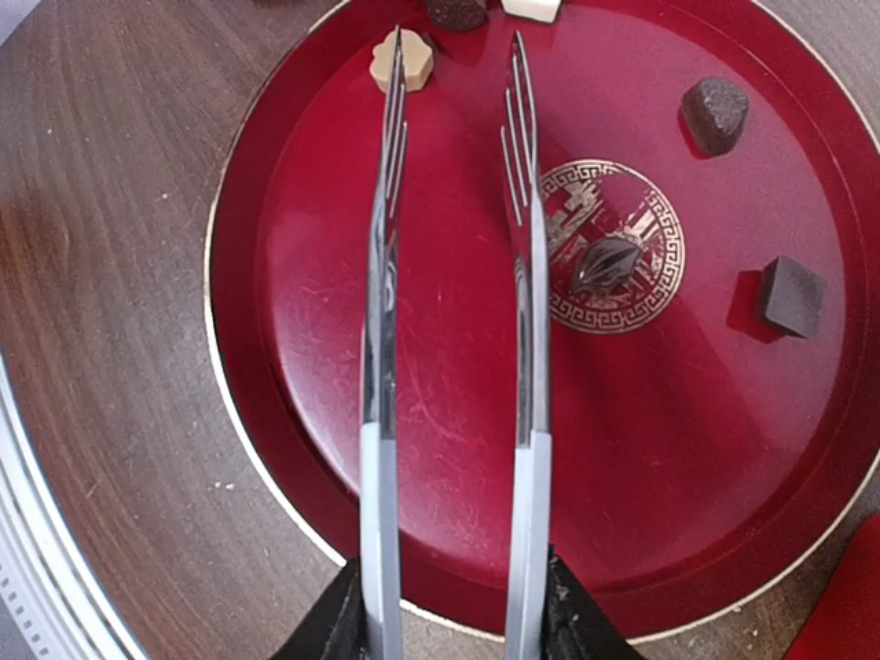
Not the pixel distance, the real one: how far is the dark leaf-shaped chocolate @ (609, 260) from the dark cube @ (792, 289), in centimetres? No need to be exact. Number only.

8

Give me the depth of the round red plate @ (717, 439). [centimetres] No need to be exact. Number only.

16

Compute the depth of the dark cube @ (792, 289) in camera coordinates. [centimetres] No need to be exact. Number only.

14

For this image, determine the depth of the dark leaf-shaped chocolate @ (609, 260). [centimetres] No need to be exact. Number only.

16

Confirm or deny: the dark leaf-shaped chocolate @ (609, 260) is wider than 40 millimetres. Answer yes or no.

No.

